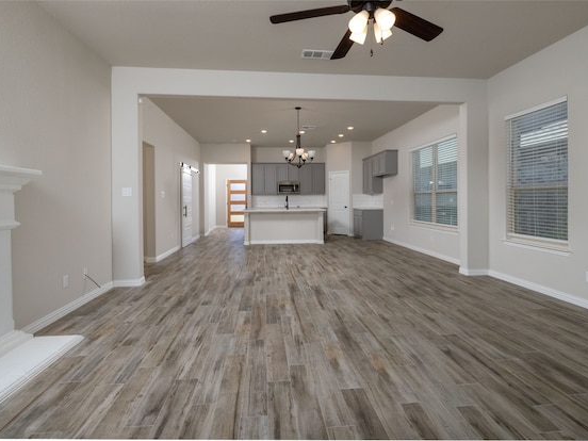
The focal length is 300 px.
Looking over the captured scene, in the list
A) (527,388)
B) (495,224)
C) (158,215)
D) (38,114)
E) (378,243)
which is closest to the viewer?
(527,388)

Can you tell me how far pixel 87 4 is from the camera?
2727 mm

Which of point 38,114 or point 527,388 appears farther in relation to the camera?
point 38,114

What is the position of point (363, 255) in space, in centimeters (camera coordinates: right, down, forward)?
(144, 72, 635)

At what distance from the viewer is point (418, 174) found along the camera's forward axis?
275 inches

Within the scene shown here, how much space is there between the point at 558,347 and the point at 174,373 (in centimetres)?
284

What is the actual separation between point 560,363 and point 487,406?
904 millimetres

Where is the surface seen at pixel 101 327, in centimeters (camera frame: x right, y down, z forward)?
(-176, 98, 271)

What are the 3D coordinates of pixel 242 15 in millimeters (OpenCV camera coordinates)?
(-504, -1987, 2924)

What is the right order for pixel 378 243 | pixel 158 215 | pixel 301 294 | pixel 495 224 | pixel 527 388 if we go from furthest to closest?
pixel 378 243 → pixel 158 215 → pixel 495 224 → pixel 301 294 → pixel 527 388

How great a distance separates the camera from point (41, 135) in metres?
2.69

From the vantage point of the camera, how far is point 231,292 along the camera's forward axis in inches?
150

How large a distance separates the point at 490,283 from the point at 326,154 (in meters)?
6.80

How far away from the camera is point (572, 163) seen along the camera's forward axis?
3.39 m

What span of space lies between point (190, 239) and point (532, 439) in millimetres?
7673

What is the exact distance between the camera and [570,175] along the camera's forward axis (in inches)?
135

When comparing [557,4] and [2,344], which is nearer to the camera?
[2,344]

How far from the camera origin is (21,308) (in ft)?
8.16

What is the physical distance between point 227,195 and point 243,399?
11.6 m

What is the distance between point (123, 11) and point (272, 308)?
3256 mm

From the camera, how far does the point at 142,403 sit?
1.67 metres

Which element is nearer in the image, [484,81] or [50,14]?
[50,14]

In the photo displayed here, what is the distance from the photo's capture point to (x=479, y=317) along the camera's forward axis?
298 centimetres
